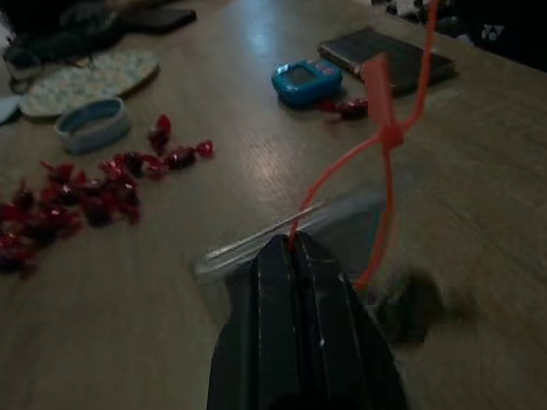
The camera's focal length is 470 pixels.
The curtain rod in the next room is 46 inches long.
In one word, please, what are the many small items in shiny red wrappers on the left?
Candies

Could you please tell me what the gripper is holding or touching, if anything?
The gripper appears to be holding a thin orange loop with a flat tag on it.

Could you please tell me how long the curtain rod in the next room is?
The curtain rod in the next room is 46 inches long.

Any idea how far the spot near 409,307 is from point 440,370? Round it.
Close to 4 cm.

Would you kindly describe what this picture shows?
A dark gripper reaches over a wooden table scattered with small items, including red-wrapped sweets, a blue gadget, a dark book-like item and a thin orange loop.

